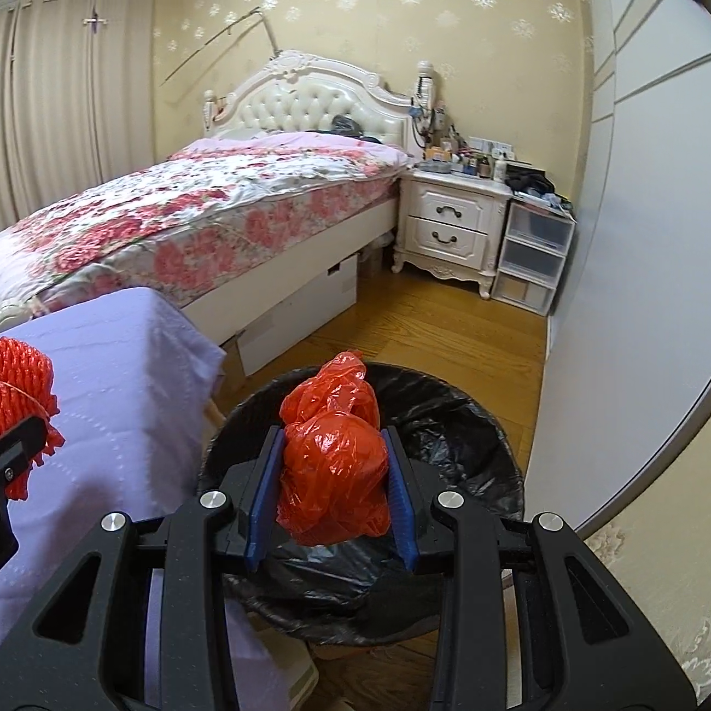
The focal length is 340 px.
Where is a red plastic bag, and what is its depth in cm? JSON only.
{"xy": [334, 470], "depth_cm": 9.6}
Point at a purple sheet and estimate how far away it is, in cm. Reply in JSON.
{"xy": [134, 371], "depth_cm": 24.0}
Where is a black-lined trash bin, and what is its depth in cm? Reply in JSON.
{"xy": [353, 593], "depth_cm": 25.5}
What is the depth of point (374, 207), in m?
1.373
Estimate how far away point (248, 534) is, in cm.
7.0
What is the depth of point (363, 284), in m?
1.643
